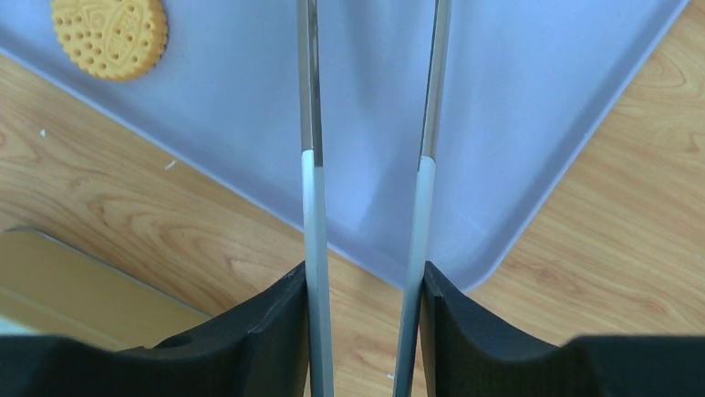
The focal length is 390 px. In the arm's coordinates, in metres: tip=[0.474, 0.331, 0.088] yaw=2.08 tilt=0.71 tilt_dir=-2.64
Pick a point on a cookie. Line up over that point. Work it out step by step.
Cookie: pixel (111, 31)
Spot straight below the gripper: (372, 239)
Gap right in the picture ≈ -0.115 m
Gap up in the picture ≈ 0.097 m
Picture right, in the arm's axes = (cos(yaw), sin(yaw)) = (cos(2.08), sin(2.08)) = (-0.487, 0.873)
Picture up, in the arm's axes = (-sin(yaw), cos(yaw)) = (-0.873, -0.487)
Move = gap right × picture right + gap up × picture up = -0.115 × (-0.487, 0.873) + 0.097 × (-0.873, -0.487) = (-0.029, -0.148) m
New position = tip + move = (0.474, 0.331) + (-0.029, -0.148) = (0.445, 0.183) m
Distance to move = √((-0.029)² + (-0.148)²) = 0.151 m
Already lined up (within 0.02 m)? 0.151 ≥ 0.02, so no
